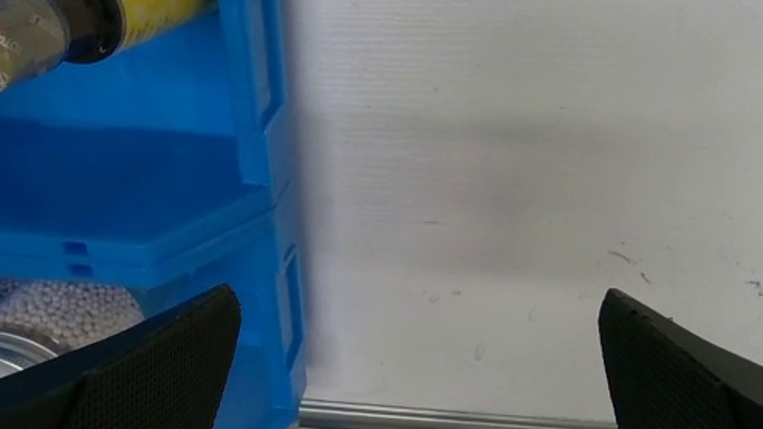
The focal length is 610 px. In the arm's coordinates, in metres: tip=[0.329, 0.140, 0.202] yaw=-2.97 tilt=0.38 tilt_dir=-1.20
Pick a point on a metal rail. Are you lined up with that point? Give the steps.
Metal rail: pixel (458, 425)
Where the gripper would land: (460, 83)
Offset right in the image ≈ 0.004 m
Offset up in the image ≈ -0.256 m
Image right, in the arm's axes = (cos(yaw), sin(yaw)) = (cos(-2.97), sin(-2.97)) = (-0.985, -0.171)
Image up, in the arm's axes = (-sin(yaw), cos(yaw)) = (0.171, -0.985)
Move = offset right * image right + offset up * image up = 0.004 * (-0.985, -0.171) + (-0.256) * (0.171, -0.985) = (-0.048, 0.251) m
Goal = tip + move = (0.329, 0.140) + (-0.048, 0.251) = (0.281, 0.391) m
Length of the move = sqrt((-0.048)^2 + 0.251^2) = 0.256 m
Lined up (within 0.02 m)? 0.256 >= 0.02, so no
